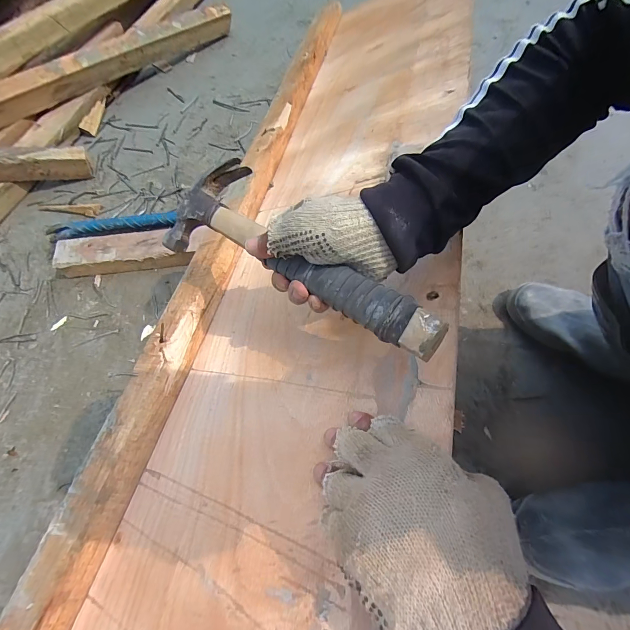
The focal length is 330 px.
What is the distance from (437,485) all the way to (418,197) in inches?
7.58

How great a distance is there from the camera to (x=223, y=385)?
1.277 ft

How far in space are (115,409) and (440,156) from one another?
0.430 metres

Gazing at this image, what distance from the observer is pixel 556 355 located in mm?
531

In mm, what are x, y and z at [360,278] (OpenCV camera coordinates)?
(36, -29, 265)

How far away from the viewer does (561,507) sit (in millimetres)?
404

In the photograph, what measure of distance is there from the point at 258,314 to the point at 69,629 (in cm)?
35.0

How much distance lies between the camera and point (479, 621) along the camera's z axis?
147 millimetres

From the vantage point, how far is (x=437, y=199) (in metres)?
0.249

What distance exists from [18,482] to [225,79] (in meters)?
0.905

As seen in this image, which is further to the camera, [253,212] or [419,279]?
[253,212]

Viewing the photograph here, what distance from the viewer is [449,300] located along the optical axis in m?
0.302

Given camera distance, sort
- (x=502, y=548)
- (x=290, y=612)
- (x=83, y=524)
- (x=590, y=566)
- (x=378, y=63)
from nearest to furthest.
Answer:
1. (x=502, y=548)
2. (x=290, y=612)
3. (x=83, y=524)
4. (x=590, y=566)
5. (x=378, y=63)

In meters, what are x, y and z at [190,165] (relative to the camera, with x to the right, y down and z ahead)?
(-0.264, -0.317, 0.710)

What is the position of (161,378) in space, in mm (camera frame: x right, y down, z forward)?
(-184, 76, 401)

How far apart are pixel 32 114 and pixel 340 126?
651 millimetres

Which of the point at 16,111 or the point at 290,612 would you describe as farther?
the point at 16,111

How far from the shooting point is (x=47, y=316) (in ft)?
1.886

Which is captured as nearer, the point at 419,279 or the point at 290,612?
the point at 290,612

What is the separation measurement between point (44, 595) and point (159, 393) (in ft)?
0.636

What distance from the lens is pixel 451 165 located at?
249 millimetres

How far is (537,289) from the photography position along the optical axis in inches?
21.07

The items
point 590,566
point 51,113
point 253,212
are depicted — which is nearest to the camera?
point 590,566
